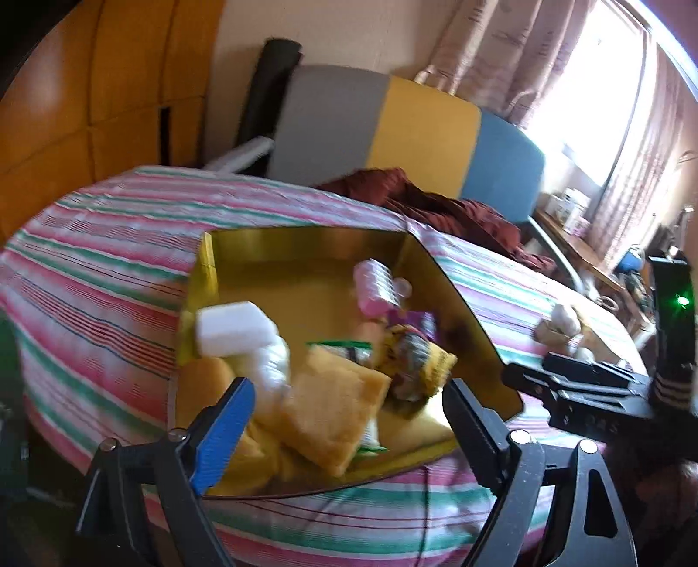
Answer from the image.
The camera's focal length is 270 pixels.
1. Where along the depth axis is pixel (166, 484), counting from the camera?
47 mm
2. From the camera's point of view, which is nearer: pixel (257, 313) or pixel (299, 148)?
pixel (257, 313)
3. Pixel (318, 435) — depth?
143 mm
4. Who's farther from the camera here, pixel (246, 121) or pixel (476, 507)?
pixel (246, 121)
5. How distant is pixel (318, 435) from pixel (299, 148)?
1019 mm
6. How far do you reckon pixel (166, 484) is from pixel (257, 313)?
171 mm
7. Let me know the depth of pixel (456, 253).
468 mm
